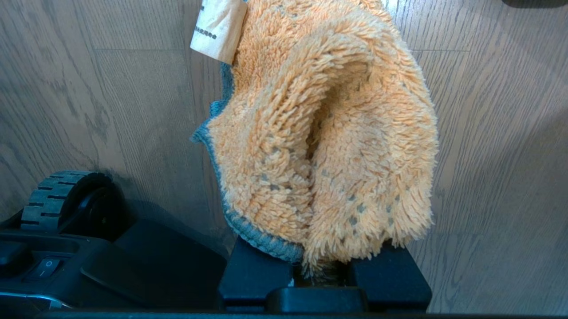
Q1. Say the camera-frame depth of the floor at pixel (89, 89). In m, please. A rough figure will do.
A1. 0.42 metres

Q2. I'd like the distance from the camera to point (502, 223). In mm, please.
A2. 490 millimetres

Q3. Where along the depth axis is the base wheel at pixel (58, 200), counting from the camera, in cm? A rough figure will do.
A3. 38 centimetres

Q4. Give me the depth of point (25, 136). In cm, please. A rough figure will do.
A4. 46 centimetres

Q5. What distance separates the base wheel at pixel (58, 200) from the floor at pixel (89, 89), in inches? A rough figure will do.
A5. 6 inches

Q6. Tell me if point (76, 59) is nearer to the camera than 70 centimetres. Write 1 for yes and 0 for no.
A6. 1

